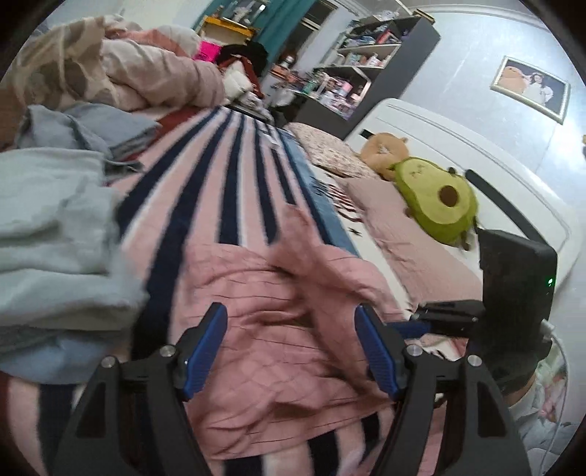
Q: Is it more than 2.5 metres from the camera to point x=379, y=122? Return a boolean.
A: False
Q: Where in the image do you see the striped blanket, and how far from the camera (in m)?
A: x=234, y=175, 0.450 metres
